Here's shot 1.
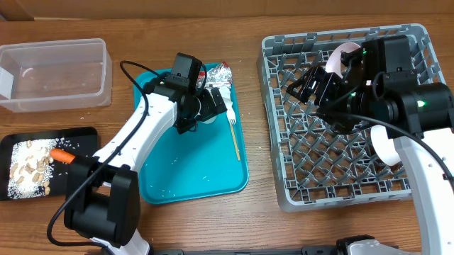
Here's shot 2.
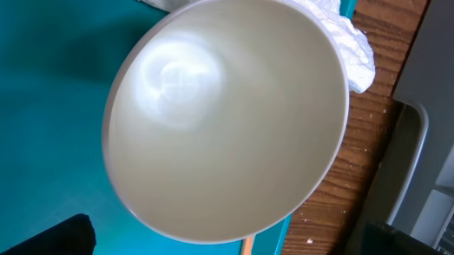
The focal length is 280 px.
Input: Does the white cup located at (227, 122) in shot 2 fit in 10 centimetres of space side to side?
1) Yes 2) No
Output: 1
